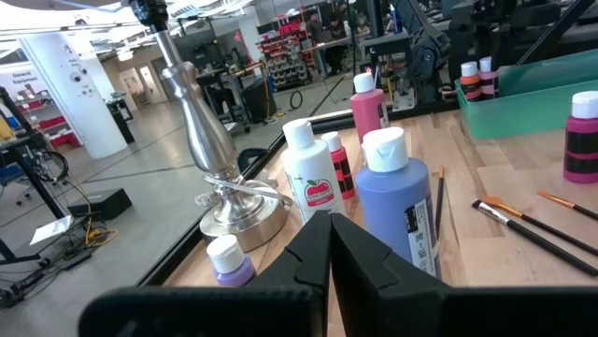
Query: Where would you grab the blue paint bottle at column 397, row 211, its right or left side, to pull it in toward the middle of the image?
Result: left
Query: If the camera wanted to lean toward the blue paint bottle at column 397, row 211, which way would it lean, left or right?
Result: right
